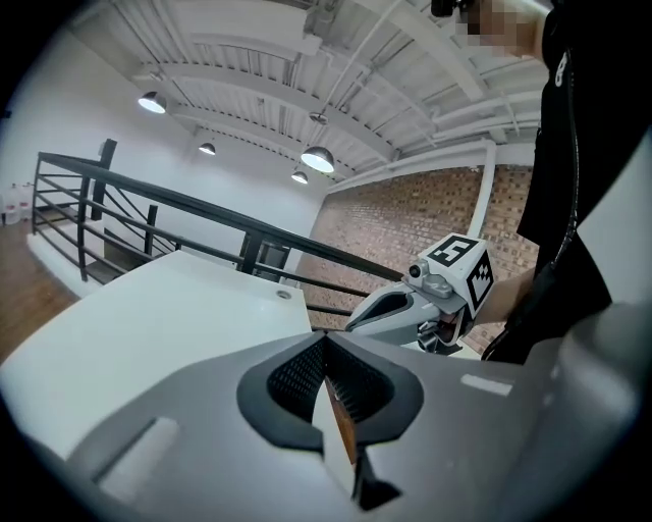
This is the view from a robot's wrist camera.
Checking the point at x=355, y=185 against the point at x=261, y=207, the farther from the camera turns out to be the point at x=261, y=207.
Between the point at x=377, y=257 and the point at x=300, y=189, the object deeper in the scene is the point at x=300, y=189.
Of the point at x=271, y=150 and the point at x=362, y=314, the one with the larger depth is the point at x=271, y=150.
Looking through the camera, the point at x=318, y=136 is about 2.96 metres away.
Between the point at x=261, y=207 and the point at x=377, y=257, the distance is 4.44 metres.
